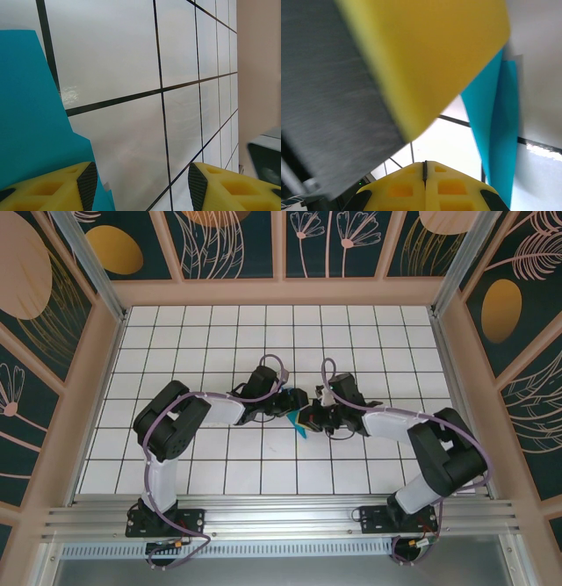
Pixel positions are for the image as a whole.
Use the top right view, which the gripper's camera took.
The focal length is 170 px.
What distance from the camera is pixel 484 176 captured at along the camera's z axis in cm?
13.5

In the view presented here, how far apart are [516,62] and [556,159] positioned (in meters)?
0.056

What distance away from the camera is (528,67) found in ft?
0.297

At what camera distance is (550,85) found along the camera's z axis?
0.278 ft

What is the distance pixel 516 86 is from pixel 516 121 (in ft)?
0.067

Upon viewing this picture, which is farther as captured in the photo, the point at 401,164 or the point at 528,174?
the point at 401,164

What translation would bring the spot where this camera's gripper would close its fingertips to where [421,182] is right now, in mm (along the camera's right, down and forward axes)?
(-2, -5, -26)

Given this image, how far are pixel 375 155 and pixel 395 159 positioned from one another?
0.229m

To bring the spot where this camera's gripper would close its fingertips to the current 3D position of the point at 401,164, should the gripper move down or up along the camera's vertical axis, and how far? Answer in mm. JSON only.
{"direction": "down", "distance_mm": 49}

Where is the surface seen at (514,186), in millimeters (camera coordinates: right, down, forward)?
(62, 53, 114)

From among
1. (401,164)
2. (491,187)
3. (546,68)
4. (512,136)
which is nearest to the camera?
(491,187)

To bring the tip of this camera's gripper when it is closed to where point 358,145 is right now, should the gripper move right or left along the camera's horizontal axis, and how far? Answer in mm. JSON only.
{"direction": "left", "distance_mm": 19}

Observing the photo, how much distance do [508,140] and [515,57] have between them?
50 mm

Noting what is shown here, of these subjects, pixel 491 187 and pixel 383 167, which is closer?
pixel 491 187

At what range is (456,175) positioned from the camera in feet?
0.239

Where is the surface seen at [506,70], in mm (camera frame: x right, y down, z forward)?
(48, -21, 98)

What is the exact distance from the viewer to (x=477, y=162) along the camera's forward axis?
135mm

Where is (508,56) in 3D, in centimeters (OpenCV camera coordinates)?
(4.9, -2.9, 9.7)

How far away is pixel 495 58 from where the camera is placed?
0.100m

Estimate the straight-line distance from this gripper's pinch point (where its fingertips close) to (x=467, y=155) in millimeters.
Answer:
61

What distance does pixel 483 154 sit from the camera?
125 mm

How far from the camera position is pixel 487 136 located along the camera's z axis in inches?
4.69

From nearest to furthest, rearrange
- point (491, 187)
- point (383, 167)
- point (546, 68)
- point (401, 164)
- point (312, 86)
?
point (312, 86) < point (491, 187) < point (546, 68) < point (401, 164) < point (383, 167)

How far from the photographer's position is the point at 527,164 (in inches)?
4.08

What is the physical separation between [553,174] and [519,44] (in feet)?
0.237

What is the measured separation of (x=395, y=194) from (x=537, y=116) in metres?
0.083

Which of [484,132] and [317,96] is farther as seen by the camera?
[484,132]
